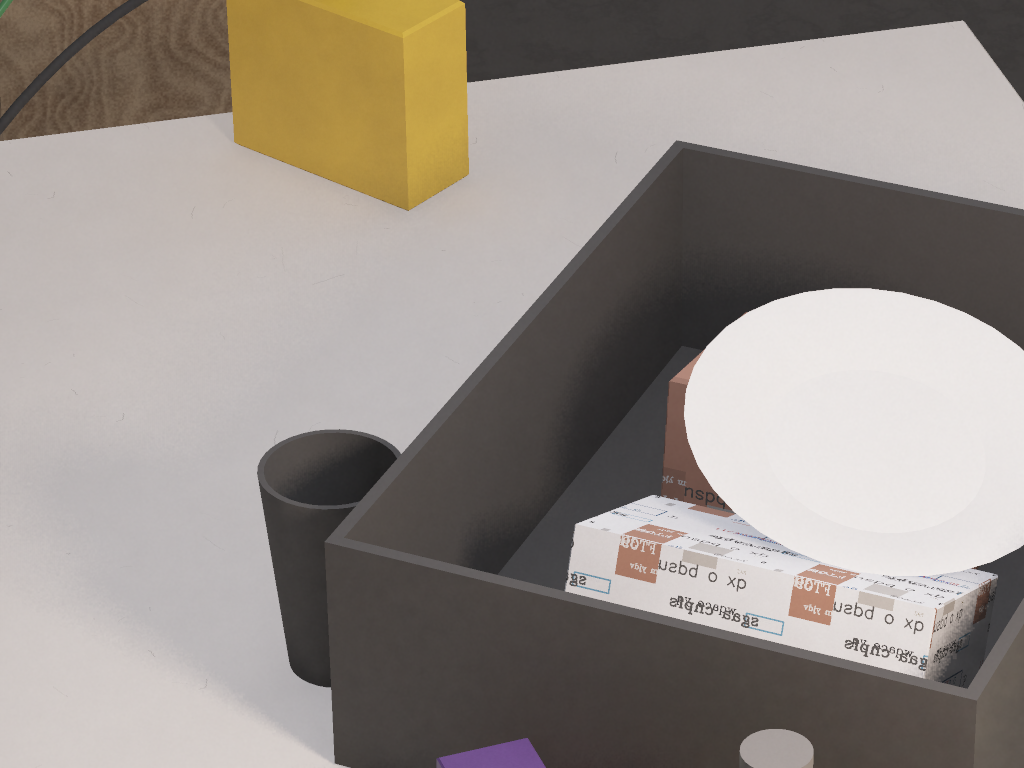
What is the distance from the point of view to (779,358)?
2.020 metres

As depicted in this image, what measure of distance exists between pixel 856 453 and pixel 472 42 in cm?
195.5

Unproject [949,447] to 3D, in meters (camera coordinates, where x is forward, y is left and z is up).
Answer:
(1.998, -0.202, -0.029)

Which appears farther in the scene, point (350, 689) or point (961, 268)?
point (961, 268)

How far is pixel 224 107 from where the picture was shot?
3339 millimetres

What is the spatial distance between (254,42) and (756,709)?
705 millimetres

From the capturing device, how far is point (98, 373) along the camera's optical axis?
88.23 inches

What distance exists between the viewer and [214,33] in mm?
3304

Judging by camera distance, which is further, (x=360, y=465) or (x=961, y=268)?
(x=961, y=268)

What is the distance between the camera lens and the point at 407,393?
2.219m

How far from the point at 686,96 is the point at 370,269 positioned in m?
0.263

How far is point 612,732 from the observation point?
186.9 centimetres

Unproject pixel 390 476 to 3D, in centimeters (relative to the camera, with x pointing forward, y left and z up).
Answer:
(192.9, 5.4, -4.1)

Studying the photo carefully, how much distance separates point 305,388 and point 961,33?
0.540 meters

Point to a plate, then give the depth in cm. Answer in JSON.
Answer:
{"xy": [866, 430], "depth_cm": 200.1}

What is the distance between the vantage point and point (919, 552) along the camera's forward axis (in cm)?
193.9

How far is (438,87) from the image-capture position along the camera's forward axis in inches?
93.07

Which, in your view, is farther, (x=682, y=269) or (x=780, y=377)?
(x=682, y=269)
